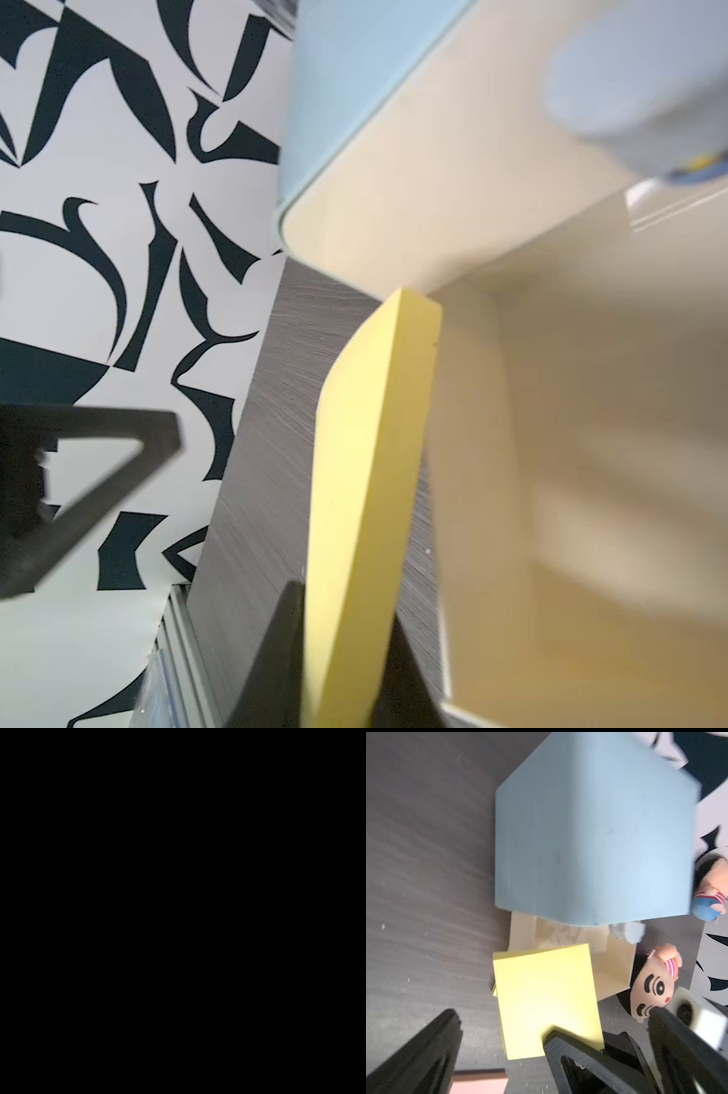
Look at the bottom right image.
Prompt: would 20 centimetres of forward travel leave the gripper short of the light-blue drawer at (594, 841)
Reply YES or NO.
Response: NO.

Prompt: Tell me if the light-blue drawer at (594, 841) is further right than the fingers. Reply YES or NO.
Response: YES.

